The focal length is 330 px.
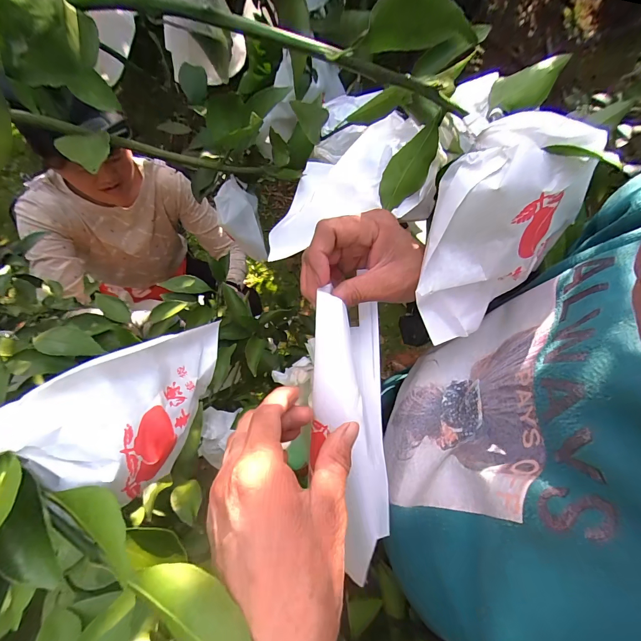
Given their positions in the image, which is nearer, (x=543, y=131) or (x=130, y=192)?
(x=543, y=131)

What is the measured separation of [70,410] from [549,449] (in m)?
0.244

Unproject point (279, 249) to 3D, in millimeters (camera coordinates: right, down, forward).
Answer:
(-35, -61, 285)

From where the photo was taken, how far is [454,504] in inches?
8.38

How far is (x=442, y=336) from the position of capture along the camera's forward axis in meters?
0.259

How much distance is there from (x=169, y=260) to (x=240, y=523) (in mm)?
964

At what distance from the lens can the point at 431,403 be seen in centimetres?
28.5

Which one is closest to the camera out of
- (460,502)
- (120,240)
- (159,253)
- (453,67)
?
(460,502)

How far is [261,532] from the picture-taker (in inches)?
5.85

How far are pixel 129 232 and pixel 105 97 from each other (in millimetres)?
654

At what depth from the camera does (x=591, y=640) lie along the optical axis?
5.00 inches

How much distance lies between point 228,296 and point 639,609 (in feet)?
1.523

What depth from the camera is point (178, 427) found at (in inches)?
8.96

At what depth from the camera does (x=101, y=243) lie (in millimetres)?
808

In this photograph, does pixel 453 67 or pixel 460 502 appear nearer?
pixel 460 502

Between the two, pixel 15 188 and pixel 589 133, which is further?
pixel 15 188

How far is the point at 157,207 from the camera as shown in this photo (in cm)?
85.9

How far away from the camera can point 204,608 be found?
0.139 m

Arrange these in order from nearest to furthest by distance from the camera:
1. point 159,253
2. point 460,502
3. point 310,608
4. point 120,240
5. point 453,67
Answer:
point 310,608, point 460,502, point 453,67, point 120,240, point 159,253

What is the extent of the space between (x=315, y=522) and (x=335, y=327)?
0.125 m

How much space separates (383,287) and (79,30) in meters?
0.210

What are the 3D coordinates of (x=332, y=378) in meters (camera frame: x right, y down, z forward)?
(0.009, 0.043, 0.245)

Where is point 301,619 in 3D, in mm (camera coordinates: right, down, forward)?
(-8, 119, 133)
